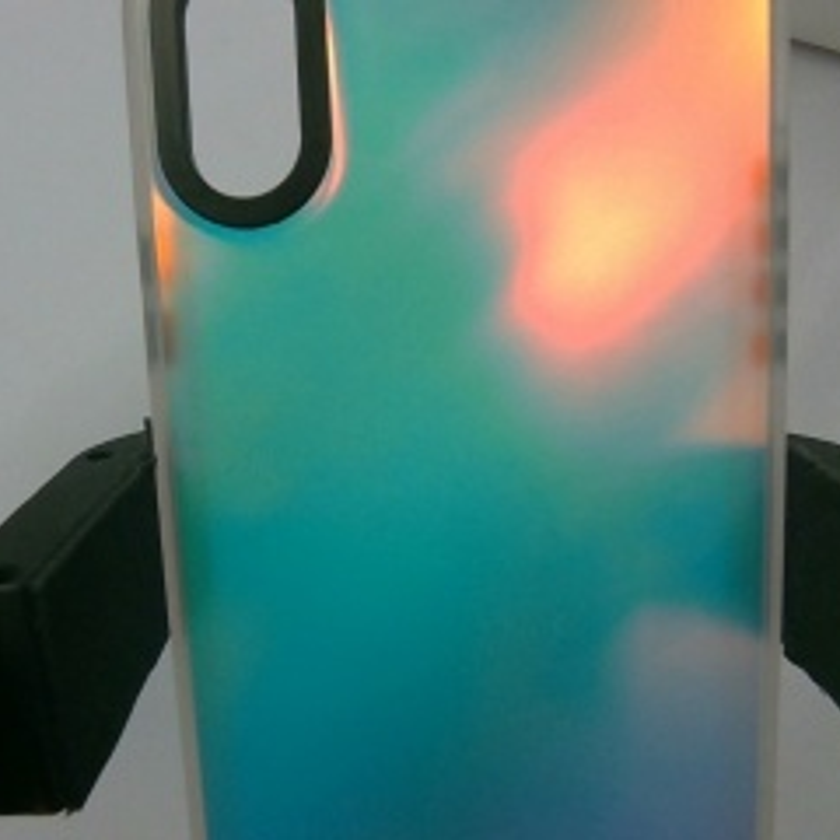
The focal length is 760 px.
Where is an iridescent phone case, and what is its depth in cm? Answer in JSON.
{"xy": [460, 323], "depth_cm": 7.4}
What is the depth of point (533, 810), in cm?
8.4
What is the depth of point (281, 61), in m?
0.287
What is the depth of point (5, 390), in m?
0.217
